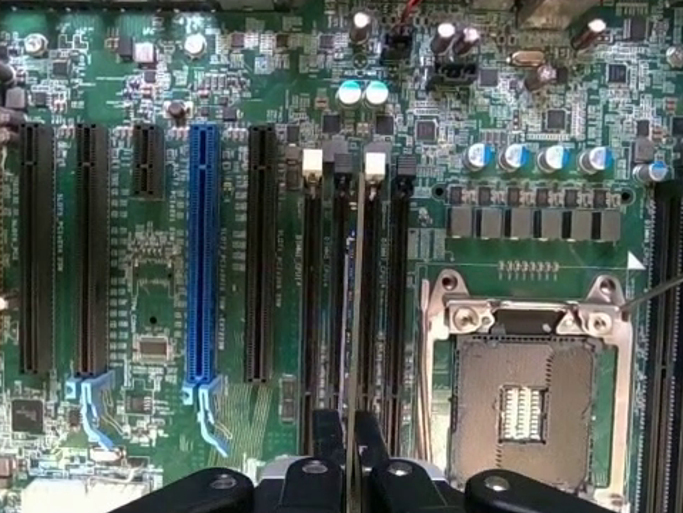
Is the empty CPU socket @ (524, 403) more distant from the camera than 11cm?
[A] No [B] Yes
[B]
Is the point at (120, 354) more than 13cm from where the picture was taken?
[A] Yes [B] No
[A]
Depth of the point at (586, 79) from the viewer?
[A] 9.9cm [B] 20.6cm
[B]
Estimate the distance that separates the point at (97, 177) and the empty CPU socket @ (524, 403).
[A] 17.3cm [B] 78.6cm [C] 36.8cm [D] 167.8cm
[A]
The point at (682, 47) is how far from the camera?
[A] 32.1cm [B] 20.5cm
[B]
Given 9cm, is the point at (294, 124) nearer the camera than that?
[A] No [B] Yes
[A]
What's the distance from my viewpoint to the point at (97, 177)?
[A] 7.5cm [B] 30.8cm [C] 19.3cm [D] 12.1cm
[C]
